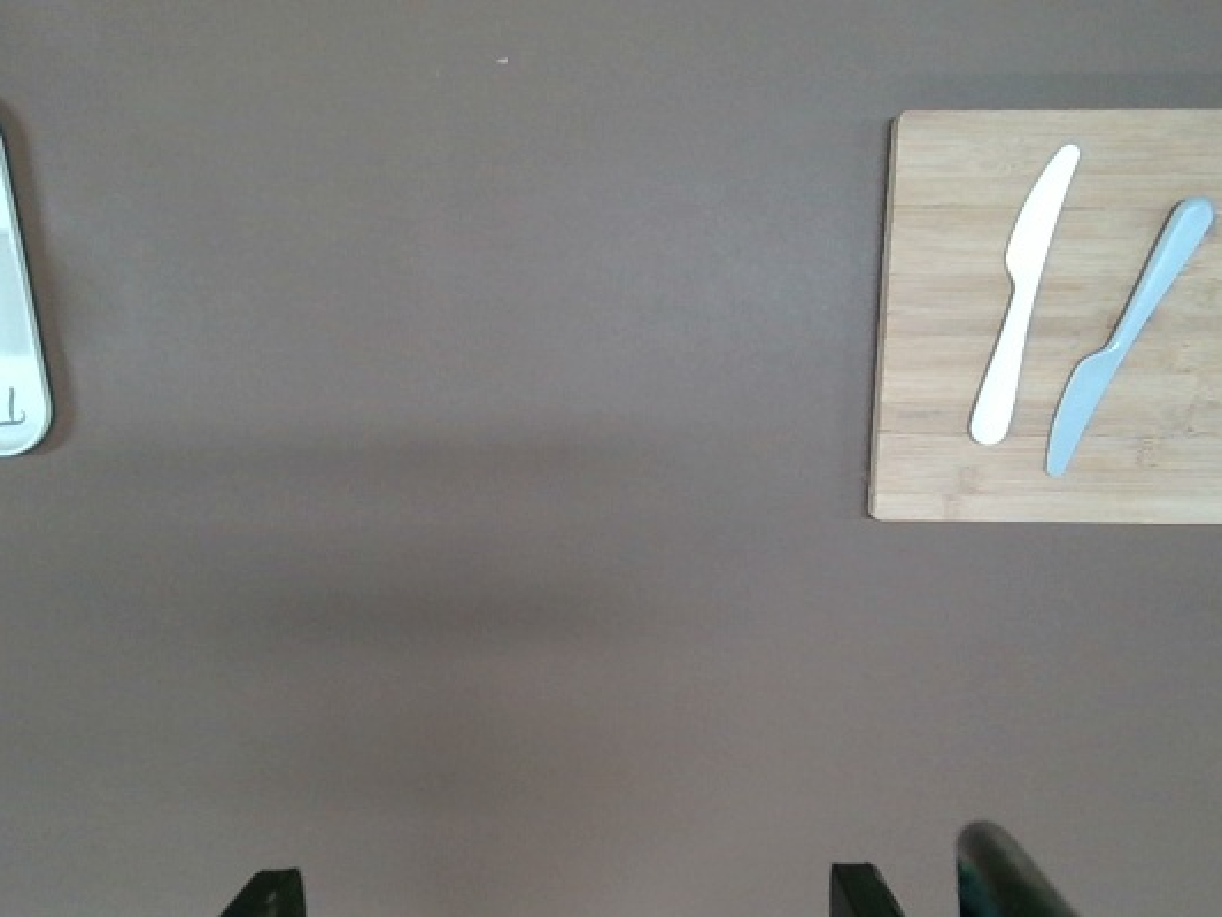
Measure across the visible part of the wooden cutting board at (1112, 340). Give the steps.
True size ~ 23.8 cm
Endpoints: (1112, 111), (1112, 520)
Apparent size = 520 - 111 = 409 px
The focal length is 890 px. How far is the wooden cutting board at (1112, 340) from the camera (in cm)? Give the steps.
Distance = focal length * true size / apparent size = 890 * 23.8 / 409 = 51.8 cm
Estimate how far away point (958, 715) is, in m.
0.597
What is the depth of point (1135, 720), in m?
0.594
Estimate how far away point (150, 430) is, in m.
0.570
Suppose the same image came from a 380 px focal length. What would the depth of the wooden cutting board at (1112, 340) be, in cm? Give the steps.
Distance = focal length * true size / apparent size = 380 * 23.8 / 409 = 22.1 cm
